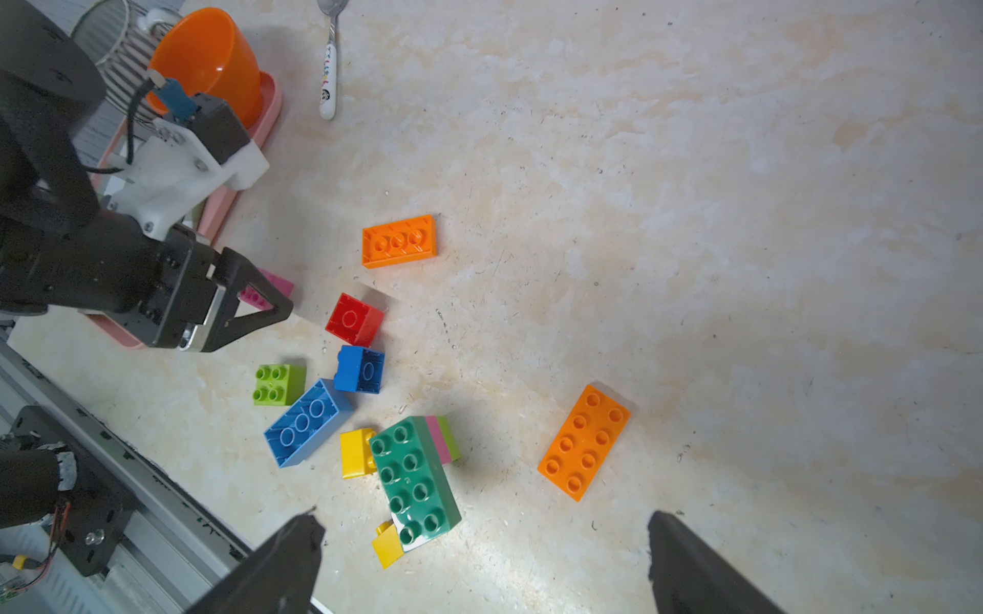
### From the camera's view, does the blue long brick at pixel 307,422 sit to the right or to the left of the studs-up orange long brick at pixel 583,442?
Left.

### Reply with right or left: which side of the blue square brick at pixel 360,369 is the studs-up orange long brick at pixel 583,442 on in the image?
Right.

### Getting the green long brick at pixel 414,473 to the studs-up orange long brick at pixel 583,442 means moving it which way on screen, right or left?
Right.

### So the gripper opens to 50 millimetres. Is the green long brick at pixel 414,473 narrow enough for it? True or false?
True.

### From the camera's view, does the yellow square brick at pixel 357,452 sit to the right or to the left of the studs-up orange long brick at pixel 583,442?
Left.

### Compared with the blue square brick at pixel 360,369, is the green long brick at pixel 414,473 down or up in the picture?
Down.

